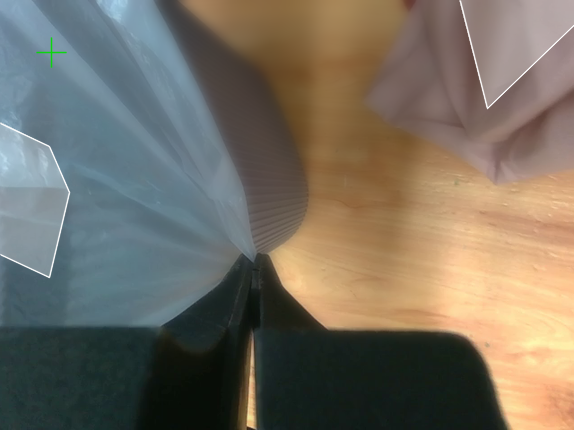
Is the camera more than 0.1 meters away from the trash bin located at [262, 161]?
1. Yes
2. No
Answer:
1
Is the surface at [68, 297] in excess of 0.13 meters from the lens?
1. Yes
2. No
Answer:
1
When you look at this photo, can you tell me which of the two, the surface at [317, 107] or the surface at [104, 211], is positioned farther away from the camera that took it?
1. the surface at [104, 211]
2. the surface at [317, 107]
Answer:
2
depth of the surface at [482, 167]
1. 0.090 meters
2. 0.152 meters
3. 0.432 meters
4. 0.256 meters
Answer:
4
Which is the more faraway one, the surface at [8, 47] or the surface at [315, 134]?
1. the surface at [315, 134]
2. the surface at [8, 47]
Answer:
1
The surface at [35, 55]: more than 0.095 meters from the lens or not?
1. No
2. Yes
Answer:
2
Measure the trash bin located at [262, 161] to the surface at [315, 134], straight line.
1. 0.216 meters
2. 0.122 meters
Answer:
2
